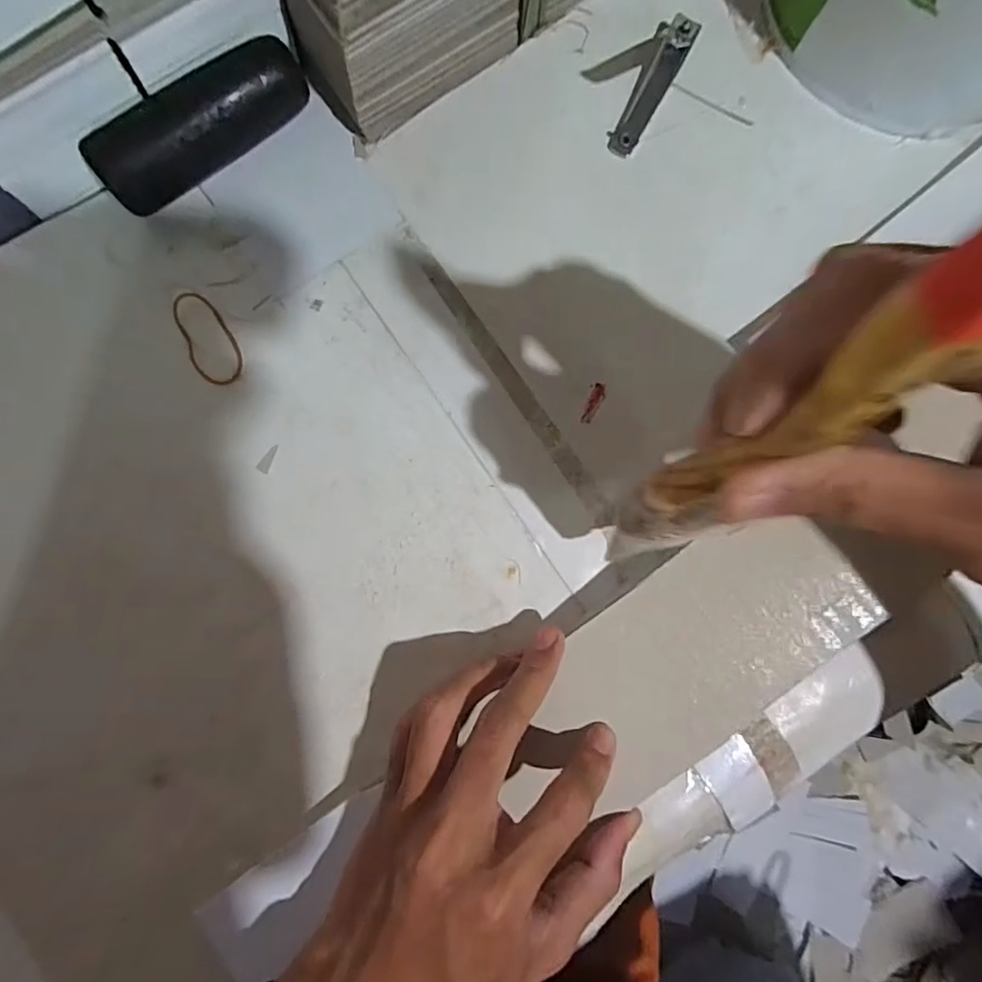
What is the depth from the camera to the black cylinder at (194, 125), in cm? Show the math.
Opposite edges: (103, 187), (296, 61)
Physical span parallel to the image plane ≈ 11.1 cm
Apparent span = sqrt((296 - 103)^2 + (187 - 61)^2) = 230 px
Focal length ≈ 560 px
Depth = focal length * physical span / apparent span = 560 * 11.1 / 230 = 27.0 cm
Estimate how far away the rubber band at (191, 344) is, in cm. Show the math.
Opposite edges: (186, 291), (229, 386)
Physical span parallel to the image plane ≈ 5.1 cm
Apparent span = sqrt((229 - 186)^2 + (386 - 291)^2) = 104 px
Depth = focal length * physical span / apparent span = 560 * 5.1 / 104 = 27.5 cm
